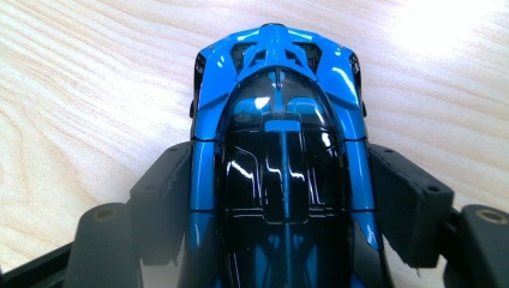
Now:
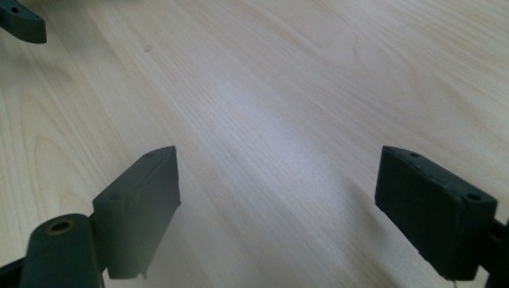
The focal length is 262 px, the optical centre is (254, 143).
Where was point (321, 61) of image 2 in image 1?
out of view
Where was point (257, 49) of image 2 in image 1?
out of view
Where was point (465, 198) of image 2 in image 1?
on the gripper
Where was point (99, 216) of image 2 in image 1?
on the gripper
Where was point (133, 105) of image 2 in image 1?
out of view
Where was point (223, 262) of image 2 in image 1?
out of view
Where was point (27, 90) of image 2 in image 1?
out of view
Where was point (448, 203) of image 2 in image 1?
on the gripper
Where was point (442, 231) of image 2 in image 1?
on the gripper
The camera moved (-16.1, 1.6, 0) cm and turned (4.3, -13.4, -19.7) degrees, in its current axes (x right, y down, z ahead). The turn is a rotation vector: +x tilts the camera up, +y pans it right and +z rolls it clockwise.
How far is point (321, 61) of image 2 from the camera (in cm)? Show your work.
In image 1: out of view, so can't triangulate
Depth ≈ 15.3 cm
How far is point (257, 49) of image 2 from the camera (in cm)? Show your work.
In image 1: out of view, so can't triangulate
Depth ≈ 16.2 cm
